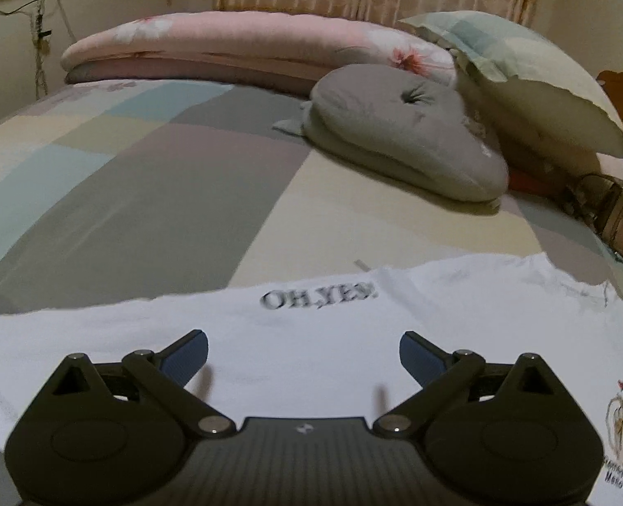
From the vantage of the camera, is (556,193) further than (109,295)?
Yes

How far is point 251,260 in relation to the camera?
238 millimetres

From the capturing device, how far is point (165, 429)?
0.177 ft

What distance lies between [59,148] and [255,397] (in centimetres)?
47.5

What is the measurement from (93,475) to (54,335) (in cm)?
18.0

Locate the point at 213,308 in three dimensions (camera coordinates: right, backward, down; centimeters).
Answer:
(-6.5, -19.5, 3.7)

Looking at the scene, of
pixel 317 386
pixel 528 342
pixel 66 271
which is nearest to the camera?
pixel 317 386

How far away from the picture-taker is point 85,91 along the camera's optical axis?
1.864 feet

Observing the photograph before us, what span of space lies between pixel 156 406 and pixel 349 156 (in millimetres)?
366

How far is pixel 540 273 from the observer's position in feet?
0.938

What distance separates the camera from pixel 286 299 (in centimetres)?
21.4

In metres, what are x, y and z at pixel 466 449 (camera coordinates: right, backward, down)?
(0.032, -0.047, 0.040)

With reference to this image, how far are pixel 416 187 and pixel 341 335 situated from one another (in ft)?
0.840

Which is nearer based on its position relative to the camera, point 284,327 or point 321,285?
point 284,327

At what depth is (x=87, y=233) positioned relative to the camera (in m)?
0.228

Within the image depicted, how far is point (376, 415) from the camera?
162 millimetres

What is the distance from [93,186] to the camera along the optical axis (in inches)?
10.99

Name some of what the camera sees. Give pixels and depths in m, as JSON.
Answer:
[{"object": "pale checked pillow", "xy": [514, 66], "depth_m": 0.306}, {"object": "long pink floral bolster", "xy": [245, 42], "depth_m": 0.535}, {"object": "bed", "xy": [151, 190], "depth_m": 0.287}]
